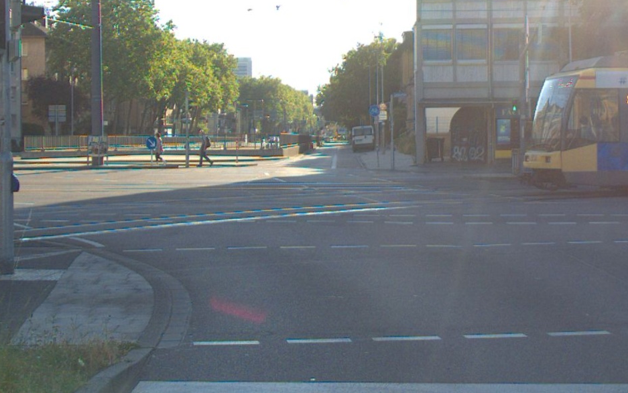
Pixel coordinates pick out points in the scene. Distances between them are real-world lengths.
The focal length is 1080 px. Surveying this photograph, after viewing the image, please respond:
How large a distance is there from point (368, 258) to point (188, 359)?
6.18 m

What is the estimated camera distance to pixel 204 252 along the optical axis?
1426 centimetres

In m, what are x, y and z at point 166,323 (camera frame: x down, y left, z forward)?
(0.97, 1.17, 8.79)

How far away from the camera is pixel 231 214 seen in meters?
20.8

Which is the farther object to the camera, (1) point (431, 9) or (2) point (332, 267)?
(1) point (431, 9)

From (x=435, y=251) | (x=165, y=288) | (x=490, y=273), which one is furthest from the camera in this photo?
(x=435, y=251)

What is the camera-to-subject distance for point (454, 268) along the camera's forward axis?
1230 cm

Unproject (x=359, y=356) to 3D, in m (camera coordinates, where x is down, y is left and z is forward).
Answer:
(1.07, -0.32, 7.72)

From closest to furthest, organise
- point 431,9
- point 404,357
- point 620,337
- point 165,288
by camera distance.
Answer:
point 404,357 → point 620,337 → point 165,288 → point 431,9

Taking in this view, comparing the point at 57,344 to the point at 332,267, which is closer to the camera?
the point at 57,344

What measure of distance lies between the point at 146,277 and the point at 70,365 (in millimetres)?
5280

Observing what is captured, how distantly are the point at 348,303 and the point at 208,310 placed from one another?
4.25 feet

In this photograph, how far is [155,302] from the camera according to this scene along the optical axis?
1002 cm

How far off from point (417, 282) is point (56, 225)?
924 centimetres

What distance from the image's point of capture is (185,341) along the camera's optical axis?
8.10 m

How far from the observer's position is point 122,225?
62.1 feet

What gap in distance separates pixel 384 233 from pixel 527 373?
32.6ft

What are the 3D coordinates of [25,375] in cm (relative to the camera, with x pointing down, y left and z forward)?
(93, 158, 610)

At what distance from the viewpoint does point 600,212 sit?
66.0ft

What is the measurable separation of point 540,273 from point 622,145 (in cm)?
1480

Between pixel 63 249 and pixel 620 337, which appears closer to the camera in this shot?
pixel 620 337

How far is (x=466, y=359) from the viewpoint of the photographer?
748 centimetres

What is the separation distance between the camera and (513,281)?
11.4m
